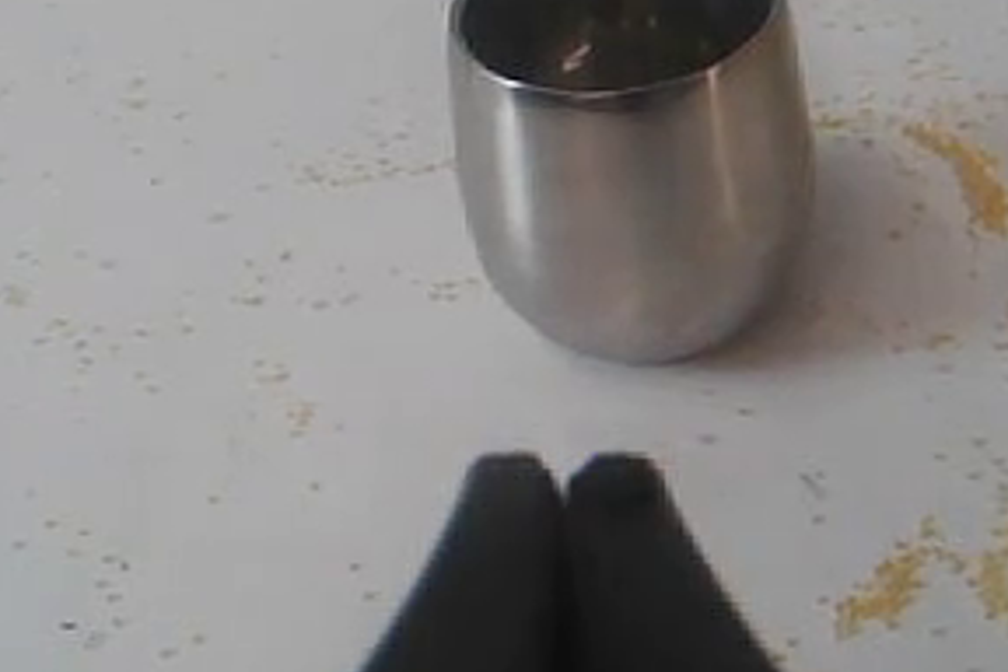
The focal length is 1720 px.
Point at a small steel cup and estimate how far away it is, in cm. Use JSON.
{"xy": [624, 57], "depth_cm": 36.7}
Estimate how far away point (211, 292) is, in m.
0.392
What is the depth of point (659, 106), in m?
0.306
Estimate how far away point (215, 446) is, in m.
0.351
